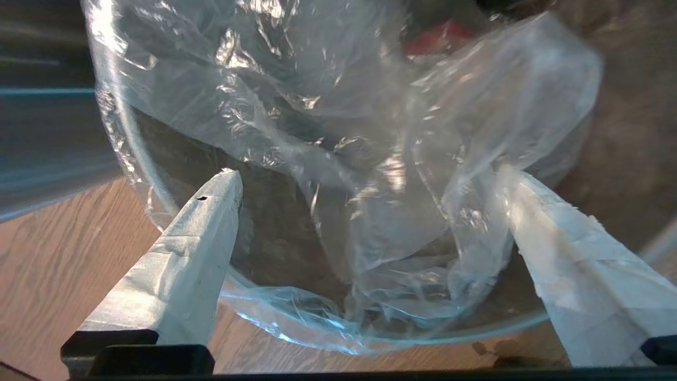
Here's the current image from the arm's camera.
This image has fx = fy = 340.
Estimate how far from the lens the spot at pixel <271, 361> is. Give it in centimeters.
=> 54.3
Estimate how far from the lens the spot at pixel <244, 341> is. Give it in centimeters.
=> 53.3
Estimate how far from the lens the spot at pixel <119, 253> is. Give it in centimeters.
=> 49.2
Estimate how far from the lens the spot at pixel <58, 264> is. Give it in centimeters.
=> 50.6
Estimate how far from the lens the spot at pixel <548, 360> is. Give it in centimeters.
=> 51.7
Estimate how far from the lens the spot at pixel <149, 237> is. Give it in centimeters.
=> 48.1
